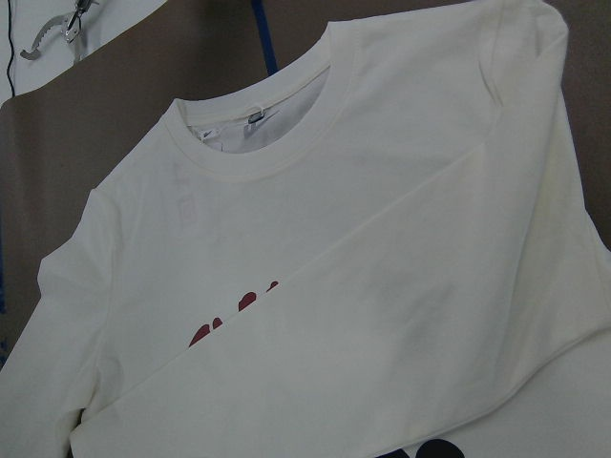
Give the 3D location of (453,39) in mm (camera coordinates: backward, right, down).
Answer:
(-325, 109, -139)

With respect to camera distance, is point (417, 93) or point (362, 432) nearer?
point (362, 432)

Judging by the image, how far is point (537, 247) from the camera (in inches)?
11.05

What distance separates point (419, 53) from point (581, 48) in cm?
10.7

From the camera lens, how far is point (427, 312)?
30.2cm

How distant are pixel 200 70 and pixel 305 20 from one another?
0.116 meters

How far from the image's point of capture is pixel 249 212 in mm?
379

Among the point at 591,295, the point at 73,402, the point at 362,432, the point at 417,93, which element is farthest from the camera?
the point at 73,402

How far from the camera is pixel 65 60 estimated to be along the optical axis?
70.3cm

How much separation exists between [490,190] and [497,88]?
73mm

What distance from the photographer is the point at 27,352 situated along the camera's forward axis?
0.473m

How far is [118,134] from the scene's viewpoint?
1.527ft

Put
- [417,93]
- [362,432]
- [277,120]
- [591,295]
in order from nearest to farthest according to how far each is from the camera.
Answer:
[591,295] < [362,432] < [417,93] < [277,120]

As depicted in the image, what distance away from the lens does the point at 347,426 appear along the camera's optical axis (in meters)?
0.312

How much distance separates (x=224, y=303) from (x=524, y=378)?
23.1 centimetres

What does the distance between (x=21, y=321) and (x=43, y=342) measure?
46mm

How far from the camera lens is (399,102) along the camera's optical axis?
0.336 m

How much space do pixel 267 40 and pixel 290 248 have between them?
7.57 inches

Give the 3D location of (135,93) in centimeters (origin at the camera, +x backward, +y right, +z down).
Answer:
(-46.4, -18.0, -14.0)

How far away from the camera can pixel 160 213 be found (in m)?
0.422

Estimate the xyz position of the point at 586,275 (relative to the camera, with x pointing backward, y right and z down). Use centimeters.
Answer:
(-26.6, 16.9, 2.9)

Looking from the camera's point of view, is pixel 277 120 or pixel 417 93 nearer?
pixel 417 93

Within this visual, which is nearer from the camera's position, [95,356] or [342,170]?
[342,170]
